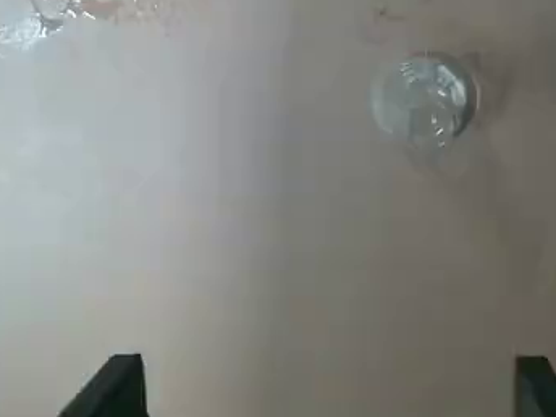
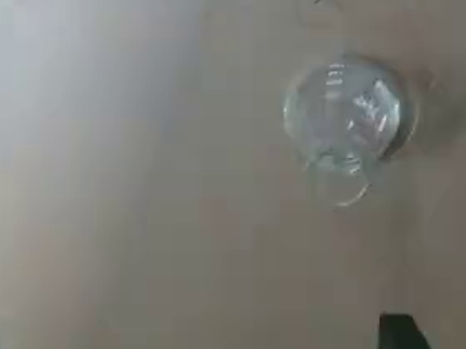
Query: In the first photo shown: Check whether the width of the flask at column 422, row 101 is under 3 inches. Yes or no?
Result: No
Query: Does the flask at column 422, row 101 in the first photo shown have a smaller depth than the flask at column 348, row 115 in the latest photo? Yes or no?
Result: No
